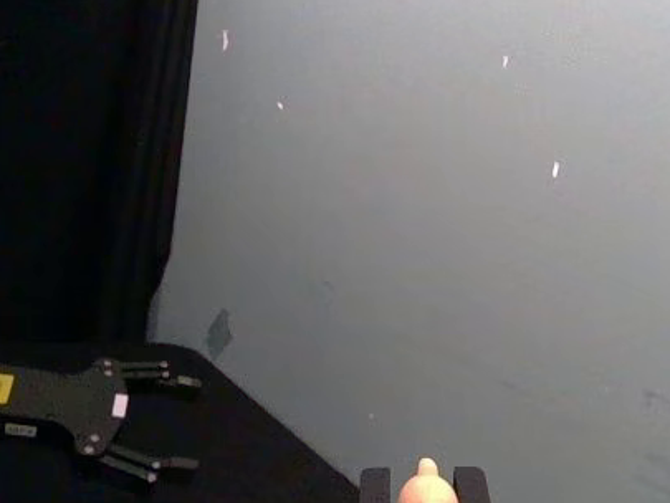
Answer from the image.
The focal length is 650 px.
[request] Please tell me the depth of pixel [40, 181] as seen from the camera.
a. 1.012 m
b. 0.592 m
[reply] a
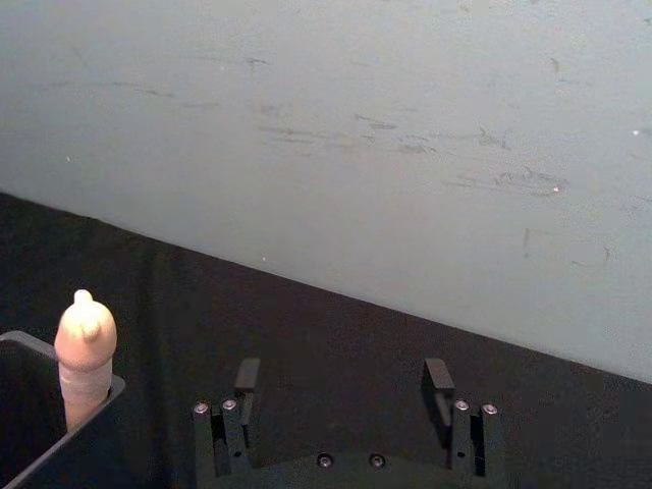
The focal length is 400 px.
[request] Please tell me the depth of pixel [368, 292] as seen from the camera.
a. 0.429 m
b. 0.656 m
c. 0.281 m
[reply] a
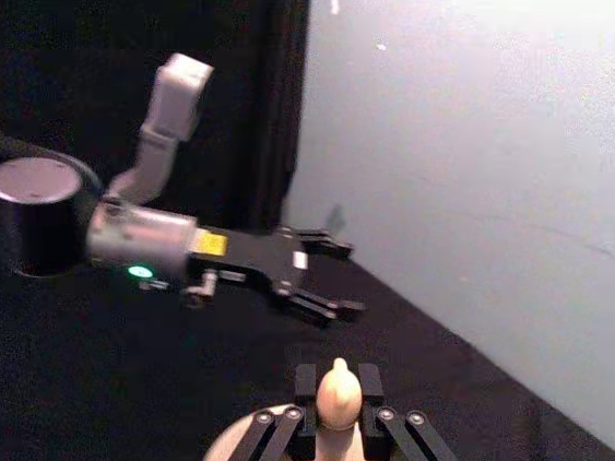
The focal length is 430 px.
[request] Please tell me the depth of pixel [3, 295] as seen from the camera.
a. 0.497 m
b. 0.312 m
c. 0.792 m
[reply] a
